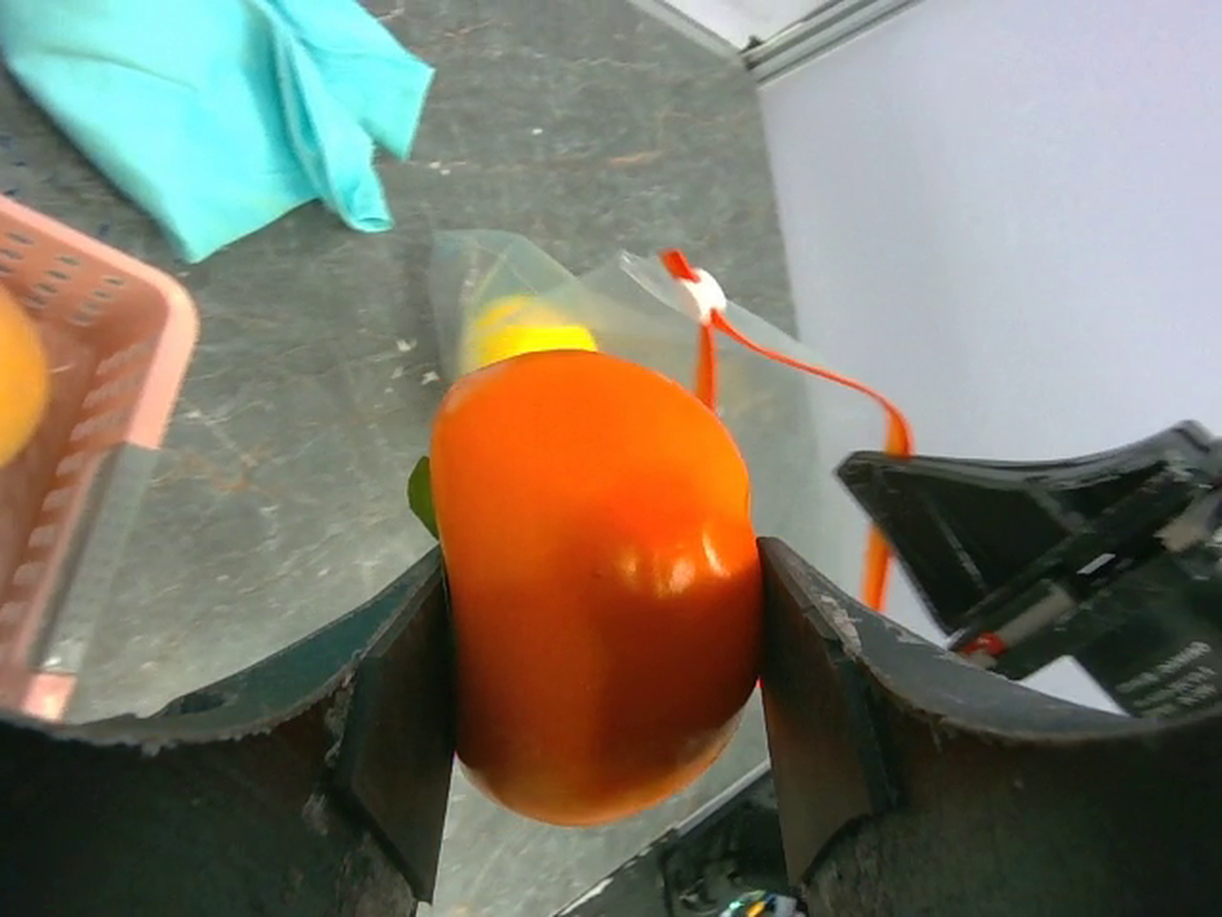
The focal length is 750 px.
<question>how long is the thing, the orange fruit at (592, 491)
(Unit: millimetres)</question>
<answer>79 millimeters</answer>
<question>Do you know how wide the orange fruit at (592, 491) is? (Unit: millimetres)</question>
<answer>52 millimeters</answer>
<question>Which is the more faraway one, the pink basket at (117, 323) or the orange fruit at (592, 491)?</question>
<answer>The pink basket</answer>
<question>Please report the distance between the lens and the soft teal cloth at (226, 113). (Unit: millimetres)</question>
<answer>345 millimeters</answer>
